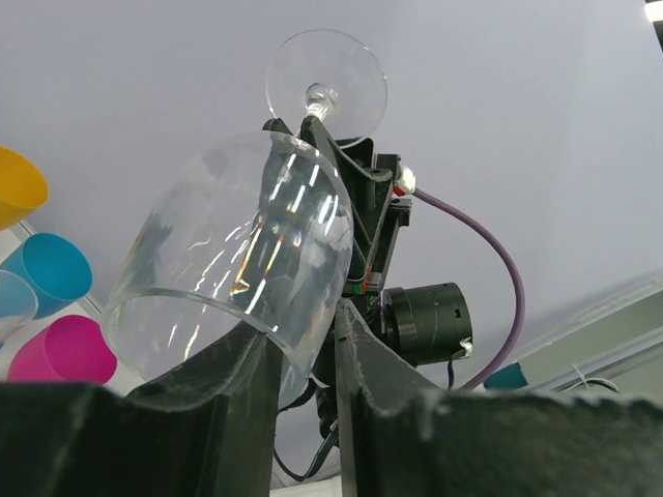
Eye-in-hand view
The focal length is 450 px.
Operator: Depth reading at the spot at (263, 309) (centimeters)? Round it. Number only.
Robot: 12
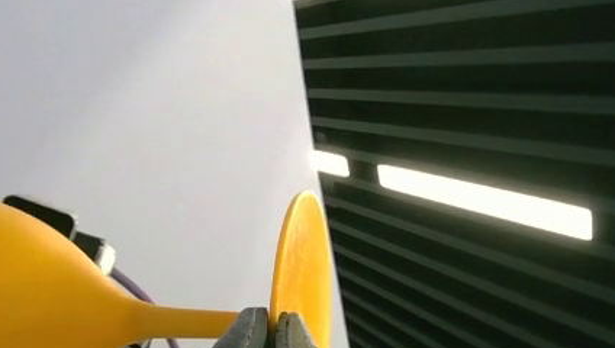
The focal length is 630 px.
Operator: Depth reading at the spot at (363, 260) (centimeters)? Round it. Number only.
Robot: 327
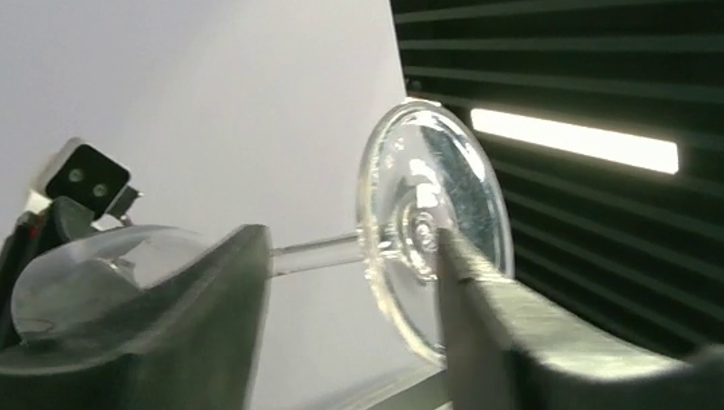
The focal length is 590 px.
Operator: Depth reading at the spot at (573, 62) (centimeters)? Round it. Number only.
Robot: 221
